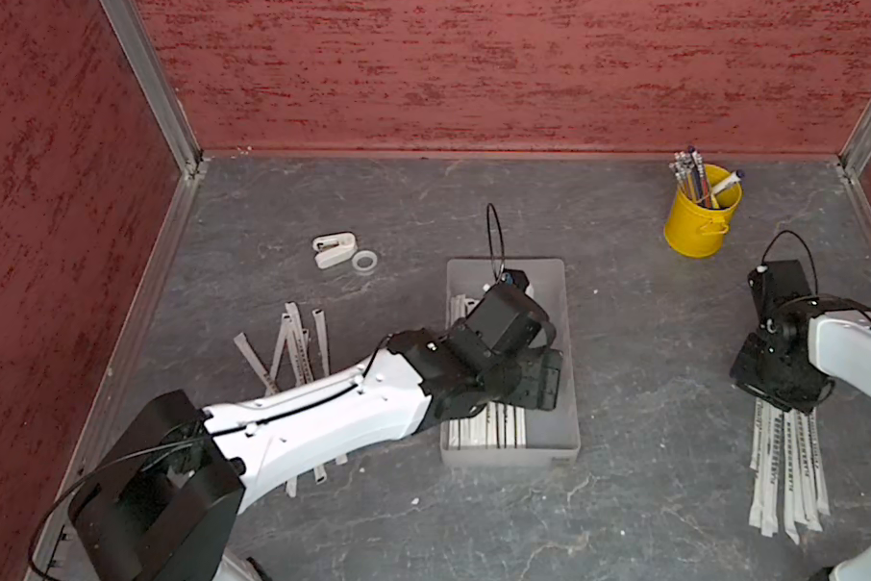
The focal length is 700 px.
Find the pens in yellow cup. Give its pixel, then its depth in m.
(687, 164), 0.976 m
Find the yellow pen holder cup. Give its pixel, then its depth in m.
(696, 230), 1.045 m
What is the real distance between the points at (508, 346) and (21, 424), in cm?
61.3
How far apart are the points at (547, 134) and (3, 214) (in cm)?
80.5
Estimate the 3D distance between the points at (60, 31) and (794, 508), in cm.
111.0
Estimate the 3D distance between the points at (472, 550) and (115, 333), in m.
0.633
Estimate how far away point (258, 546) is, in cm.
82.5
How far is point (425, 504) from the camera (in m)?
0.858
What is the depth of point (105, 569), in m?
0.444
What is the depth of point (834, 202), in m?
1.190
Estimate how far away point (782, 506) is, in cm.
85.6
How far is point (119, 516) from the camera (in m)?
0.457
